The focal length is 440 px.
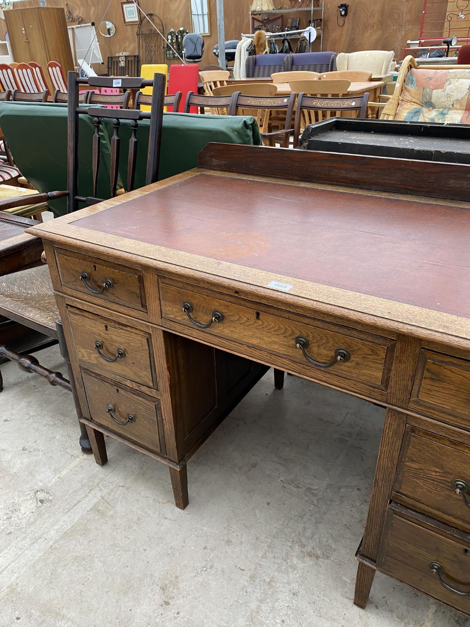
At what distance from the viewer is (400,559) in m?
0.93

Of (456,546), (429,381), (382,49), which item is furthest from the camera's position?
(382,49)

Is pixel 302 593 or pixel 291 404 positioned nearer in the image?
pixel 302 593

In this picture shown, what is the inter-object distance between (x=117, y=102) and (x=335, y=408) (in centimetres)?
169

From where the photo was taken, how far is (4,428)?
1.66 meters

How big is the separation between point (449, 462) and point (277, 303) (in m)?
0.41

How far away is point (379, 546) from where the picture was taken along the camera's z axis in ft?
3.11

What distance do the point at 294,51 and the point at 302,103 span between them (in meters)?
7.45

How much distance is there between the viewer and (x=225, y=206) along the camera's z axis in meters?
1.14

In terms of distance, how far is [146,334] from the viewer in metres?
1.07

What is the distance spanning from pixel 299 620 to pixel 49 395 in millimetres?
1275

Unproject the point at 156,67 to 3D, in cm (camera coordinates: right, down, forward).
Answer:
(-109, -341, 608)

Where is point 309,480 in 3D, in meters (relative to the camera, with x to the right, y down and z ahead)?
(0.24, 0.54, 1.43)

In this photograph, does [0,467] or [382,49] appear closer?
[0,467]

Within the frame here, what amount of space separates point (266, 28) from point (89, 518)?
1006 cm

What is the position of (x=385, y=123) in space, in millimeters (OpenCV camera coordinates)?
(544, -688, 1586)

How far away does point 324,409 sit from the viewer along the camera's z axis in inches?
68.0

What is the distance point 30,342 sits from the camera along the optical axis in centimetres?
197

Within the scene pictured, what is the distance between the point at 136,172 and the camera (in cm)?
179

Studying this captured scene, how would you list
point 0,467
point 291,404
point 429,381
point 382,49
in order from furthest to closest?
point 382,49 → point 291,404 → point 0,467 → point 429,381

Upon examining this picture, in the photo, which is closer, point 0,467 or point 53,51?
point 0,467

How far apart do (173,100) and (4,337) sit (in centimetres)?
209

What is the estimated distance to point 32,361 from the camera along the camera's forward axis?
1616mm
